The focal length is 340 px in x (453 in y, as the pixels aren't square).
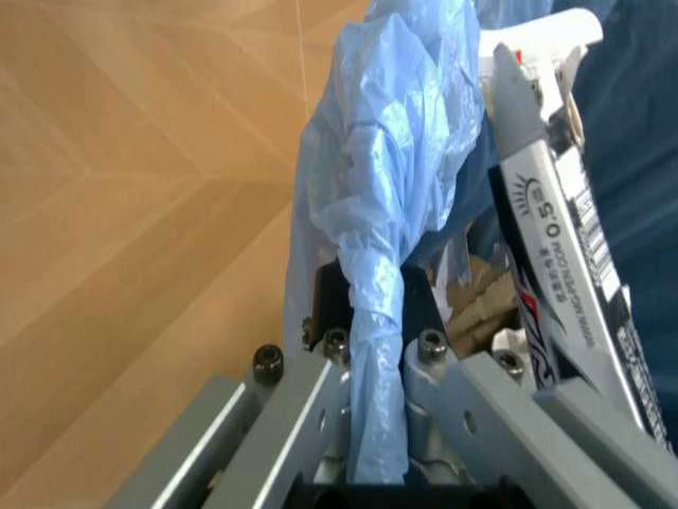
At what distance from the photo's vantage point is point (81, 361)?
46.9 cm

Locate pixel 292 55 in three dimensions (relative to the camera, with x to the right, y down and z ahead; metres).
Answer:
(-0.110, -0.386, 0.881)

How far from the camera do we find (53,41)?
2.448 feet

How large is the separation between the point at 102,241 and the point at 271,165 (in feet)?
1.018

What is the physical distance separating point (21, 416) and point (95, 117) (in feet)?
1.438

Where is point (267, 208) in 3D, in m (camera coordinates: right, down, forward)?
(-0.128, -0.067, 0.646)

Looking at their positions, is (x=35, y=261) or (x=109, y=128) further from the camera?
(x=109, y=128)

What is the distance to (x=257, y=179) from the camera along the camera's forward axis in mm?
672

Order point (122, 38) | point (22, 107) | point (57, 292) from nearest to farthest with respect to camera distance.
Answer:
point (57, 292) → point (22, 107) → point (122, 38)

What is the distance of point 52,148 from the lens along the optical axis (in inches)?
24.35

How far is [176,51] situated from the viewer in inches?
31.75

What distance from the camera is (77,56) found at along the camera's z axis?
739 mm

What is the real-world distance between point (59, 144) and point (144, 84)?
0.192 metres

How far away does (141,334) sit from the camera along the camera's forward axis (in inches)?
19.63

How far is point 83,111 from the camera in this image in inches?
26.43

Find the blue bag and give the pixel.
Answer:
[376,244]

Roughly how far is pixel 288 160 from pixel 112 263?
1.130 ft

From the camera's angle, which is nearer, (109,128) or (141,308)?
(141,308)
